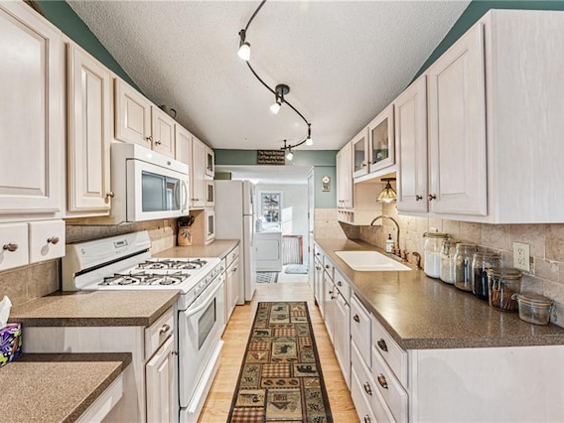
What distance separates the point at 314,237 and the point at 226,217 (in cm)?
132

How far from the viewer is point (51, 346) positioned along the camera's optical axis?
1216 mm

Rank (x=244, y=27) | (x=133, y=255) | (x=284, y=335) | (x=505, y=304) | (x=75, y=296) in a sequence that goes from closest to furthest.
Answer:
(x=505, y=304) → (x=75, y=296) → (x=244, y=27) → (x=133, y=255) → (x=284, y=335)

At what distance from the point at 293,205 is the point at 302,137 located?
397cm

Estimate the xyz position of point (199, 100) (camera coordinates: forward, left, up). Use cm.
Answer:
(275, 82, 110)

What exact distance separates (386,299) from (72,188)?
5.22ft

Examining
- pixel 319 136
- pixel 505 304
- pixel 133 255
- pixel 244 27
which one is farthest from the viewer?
pixel 319 136

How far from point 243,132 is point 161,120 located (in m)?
1.40

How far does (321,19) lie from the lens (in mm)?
1766

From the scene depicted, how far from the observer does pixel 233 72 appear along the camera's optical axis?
2308mm

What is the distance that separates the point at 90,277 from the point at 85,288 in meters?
0.09

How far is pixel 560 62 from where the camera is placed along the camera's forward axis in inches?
39.8

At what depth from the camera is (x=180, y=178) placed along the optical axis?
7.25 feet

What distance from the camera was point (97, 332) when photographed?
122 cm

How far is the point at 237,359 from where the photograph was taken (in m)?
2.52

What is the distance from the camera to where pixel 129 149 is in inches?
62.6

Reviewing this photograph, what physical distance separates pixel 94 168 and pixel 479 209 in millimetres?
1798

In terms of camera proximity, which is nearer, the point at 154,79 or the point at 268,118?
the point at 154,79

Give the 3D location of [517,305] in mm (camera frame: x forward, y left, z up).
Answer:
(1189, -1045, -415)

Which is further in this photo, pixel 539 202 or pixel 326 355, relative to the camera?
pixel 326 355

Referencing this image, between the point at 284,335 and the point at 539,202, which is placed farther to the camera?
the point at 284,335

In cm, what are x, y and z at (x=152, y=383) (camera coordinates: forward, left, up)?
(130, 60, -80)

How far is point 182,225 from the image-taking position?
11.0ft
